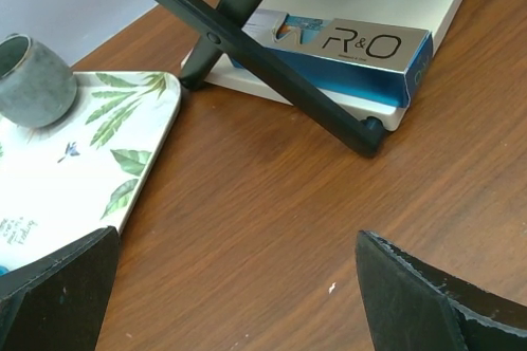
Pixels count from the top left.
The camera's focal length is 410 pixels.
Would a 10 cm advance of the TCP along its approach vector fall short of the blue Curaprox carton at (x=375, y=62)? Reply YES or NO.

YES.

Sideways adjustment for the blue Curaprox carton at (x=375, y=62)? No need to be exact. Answer in a sentence.

To be in line with the blue Curaprox carton at (x=375, y=62), the fingertips should slide 10 cm right.

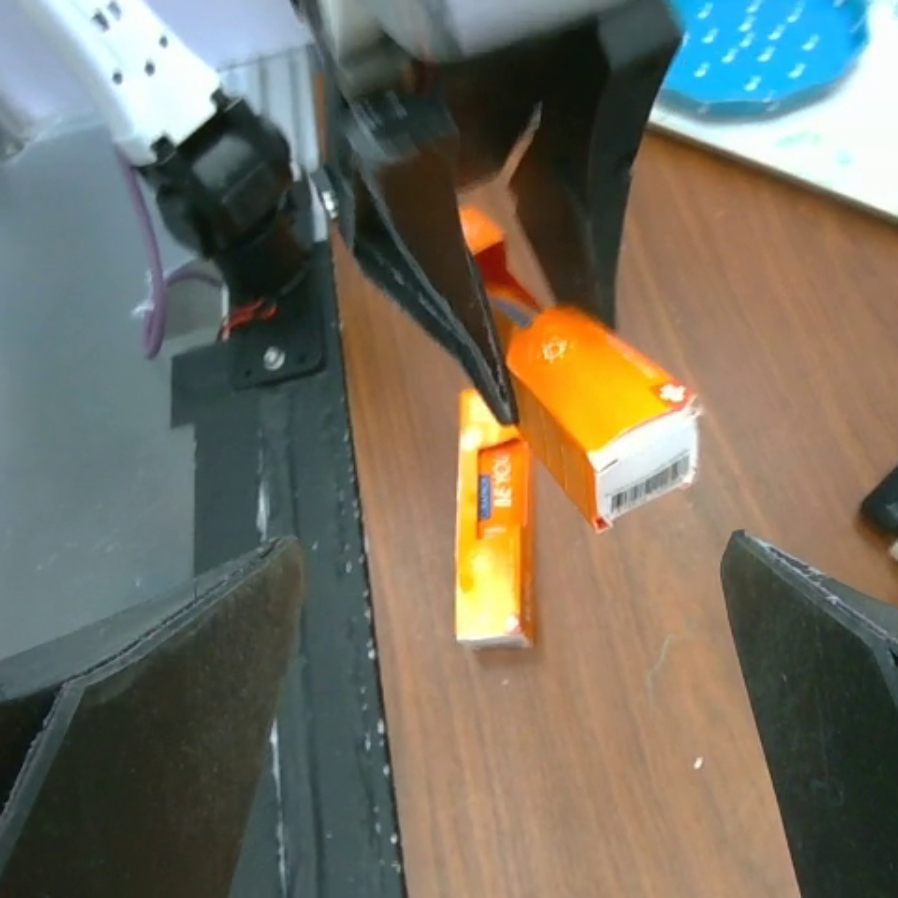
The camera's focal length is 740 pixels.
Would a 7 cm advance of the TCP along its approach vector fall short of the orange toothpaste carton at (x=492, y=599)? Reply YES or NO.

YES.

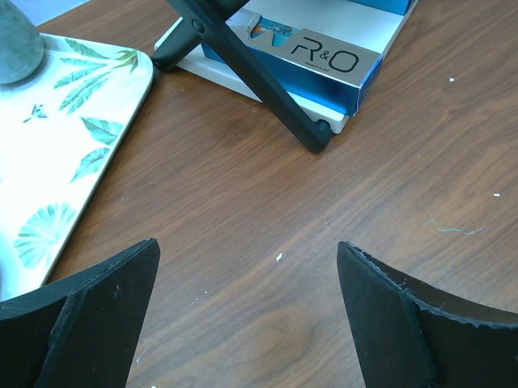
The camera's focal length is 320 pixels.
Would a 20 cm advance of the TCP along its approach vector fall short of the grey cup? Reply YES or NO.

YES.

